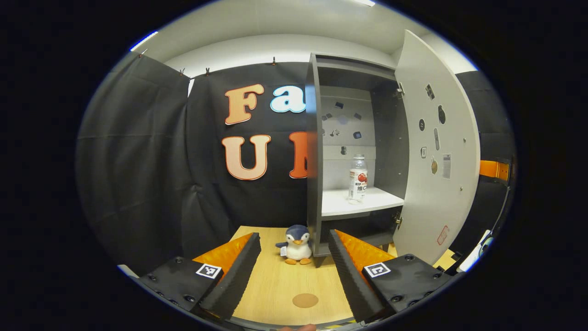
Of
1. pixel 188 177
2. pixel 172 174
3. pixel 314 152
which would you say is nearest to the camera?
pixel 314 152

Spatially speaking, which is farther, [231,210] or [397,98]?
[231,210]

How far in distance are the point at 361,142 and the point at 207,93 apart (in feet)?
3.81

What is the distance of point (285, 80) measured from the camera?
88.8 cm

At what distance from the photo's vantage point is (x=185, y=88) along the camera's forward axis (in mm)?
779

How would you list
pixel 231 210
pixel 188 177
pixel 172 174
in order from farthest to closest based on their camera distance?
1. pixel 231 210
2. pixel 188 177
3. pixel 172 174

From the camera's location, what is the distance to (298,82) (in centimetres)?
88.9

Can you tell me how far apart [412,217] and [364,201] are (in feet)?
0.69

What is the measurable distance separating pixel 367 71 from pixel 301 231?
774mm

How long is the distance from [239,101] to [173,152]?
59.4 centimetres

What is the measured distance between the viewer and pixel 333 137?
70.6cm

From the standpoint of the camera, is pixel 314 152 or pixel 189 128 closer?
pixel 314 152

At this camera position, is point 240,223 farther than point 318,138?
Yes

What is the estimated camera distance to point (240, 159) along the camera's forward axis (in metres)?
0.90

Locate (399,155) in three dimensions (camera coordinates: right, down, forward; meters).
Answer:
(0.443, -0.058, 0.487)

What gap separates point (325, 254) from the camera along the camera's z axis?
17.66 inches

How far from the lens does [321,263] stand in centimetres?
50.1

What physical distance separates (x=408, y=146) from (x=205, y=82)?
140.9 centimetres

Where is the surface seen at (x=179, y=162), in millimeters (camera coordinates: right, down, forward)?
(-738, -41, 756)

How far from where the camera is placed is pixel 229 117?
88.6 cm

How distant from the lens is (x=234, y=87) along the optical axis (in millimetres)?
878

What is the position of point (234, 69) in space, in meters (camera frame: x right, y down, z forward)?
(-0.468, -0.901, 0.863)

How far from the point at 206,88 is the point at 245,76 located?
1.096ft
